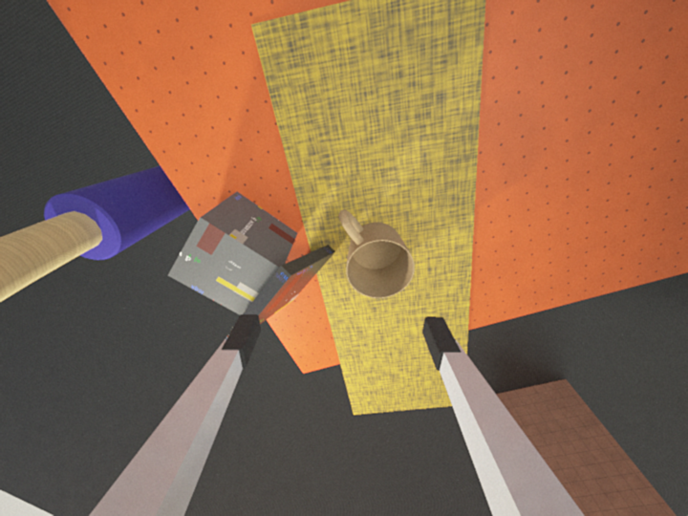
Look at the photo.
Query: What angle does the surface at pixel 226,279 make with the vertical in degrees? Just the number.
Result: 90
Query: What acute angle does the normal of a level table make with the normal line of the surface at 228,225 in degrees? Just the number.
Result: 90
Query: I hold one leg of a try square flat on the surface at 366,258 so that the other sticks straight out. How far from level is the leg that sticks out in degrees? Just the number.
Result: 90
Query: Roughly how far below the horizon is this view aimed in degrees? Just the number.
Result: 62
